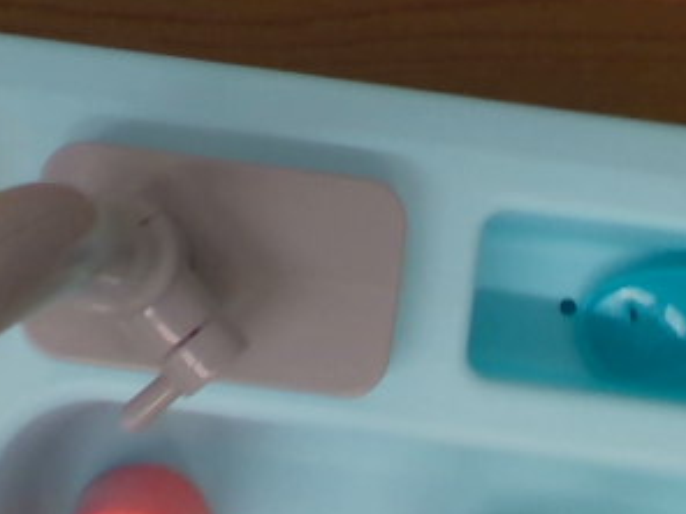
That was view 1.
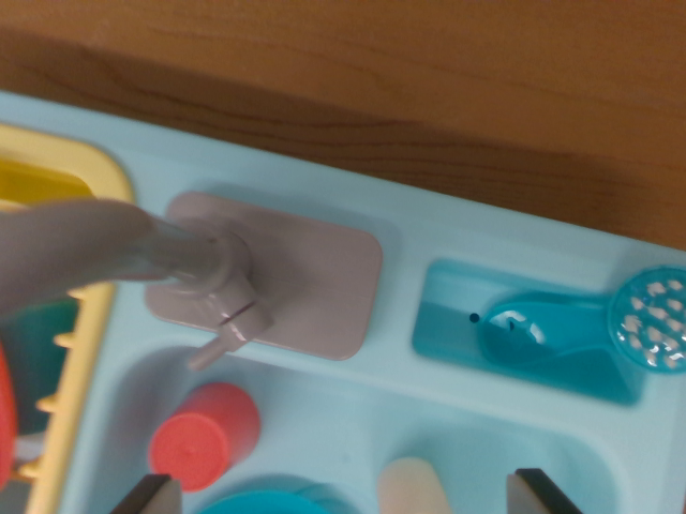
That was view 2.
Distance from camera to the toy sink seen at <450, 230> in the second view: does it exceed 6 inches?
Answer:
yes
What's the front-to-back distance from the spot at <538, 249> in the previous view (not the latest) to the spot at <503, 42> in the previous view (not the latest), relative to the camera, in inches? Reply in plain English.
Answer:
2.4 inches behind.
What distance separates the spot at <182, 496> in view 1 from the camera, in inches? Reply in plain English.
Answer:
Approximately 14.5 inches.
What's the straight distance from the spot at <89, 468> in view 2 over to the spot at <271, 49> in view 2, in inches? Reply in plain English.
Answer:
Approximately 9.2 inches.
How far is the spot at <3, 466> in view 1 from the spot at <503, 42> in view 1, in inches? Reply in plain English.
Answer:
Approximately 8.0 inches.
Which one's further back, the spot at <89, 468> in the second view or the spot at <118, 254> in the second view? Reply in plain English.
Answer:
The spot at <89, 468> in the second view is deeper.
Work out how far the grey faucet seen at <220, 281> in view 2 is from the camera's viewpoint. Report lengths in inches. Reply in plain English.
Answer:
Estimated at 7.9 inches.
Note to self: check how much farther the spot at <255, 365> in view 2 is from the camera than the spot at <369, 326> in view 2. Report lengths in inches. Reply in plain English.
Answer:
That's about 2.3 inches.
